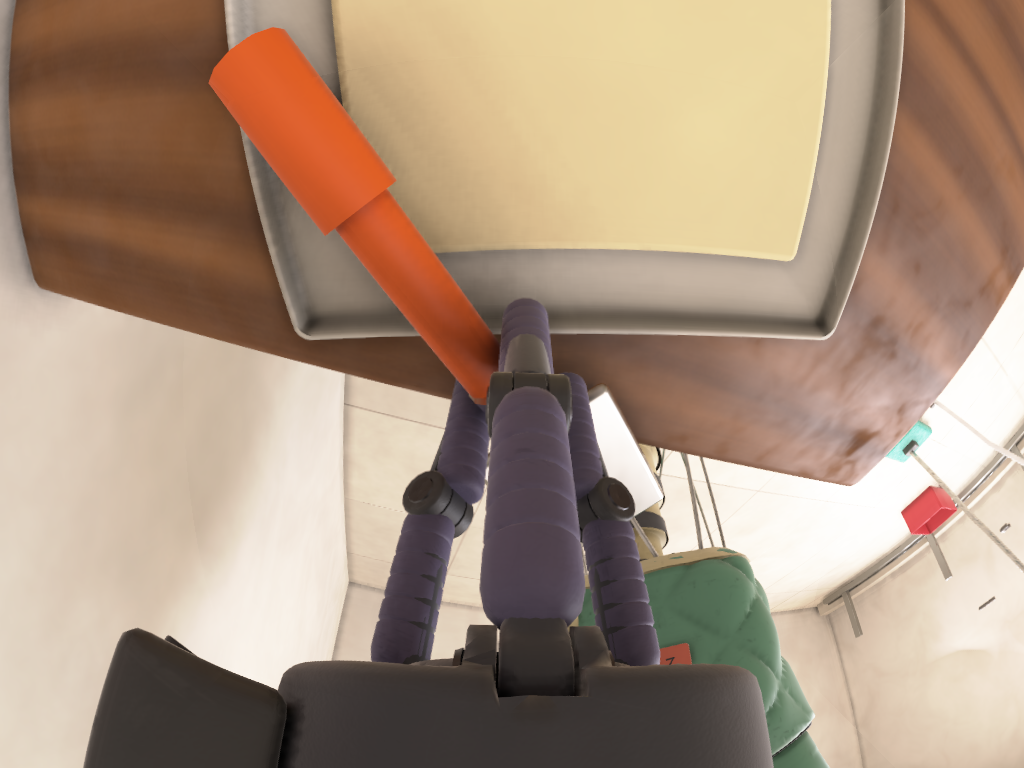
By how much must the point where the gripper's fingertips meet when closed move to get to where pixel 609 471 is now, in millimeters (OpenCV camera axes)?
(38, 36, 39)

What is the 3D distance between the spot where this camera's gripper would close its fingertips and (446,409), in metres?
1.19

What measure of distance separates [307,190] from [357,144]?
15 mm

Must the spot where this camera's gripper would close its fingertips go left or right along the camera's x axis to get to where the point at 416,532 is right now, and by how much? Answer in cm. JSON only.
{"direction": "left", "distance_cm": 2.7}

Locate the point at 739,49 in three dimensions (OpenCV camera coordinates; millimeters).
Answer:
(64, -94, 79)

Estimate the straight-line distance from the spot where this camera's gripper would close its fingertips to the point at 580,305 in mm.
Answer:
39

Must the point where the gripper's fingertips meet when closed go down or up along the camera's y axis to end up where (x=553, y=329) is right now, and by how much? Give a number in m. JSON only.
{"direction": "up", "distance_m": 0.019}

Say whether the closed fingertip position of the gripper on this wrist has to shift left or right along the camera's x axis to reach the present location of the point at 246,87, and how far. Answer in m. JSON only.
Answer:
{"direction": "left", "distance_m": 0.059}

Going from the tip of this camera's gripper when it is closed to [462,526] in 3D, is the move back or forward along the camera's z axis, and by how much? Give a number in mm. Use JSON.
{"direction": "back", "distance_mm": 24}

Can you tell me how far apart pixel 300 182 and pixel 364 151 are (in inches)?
0.61

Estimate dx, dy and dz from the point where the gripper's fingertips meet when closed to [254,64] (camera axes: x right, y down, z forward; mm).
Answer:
(-57, -67, -73)

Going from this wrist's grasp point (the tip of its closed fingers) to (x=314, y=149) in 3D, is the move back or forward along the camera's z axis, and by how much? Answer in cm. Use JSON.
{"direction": "back", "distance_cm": 6.0}

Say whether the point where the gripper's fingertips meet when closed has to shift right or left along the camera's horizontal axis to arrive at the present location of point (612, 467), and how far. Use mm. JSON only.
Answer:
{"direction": "right", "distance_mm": 39}

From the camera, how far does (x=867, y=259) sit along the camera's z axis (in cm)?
12.7

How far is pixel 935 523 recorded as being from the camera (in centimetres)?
180.0

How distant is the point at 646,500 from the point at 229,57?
8.65 inches

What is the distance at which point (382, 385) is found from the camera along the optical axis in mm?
1242

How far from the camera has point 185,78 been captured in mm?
88

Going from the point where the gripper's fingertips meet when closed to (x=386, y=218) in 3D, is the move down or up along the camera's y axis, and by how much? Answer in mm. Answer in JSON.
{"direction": "up", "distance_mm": 38}

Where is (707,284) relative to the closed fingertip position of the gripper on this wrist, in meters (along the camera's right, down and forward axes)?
(0.068, -0.037, 0.008)
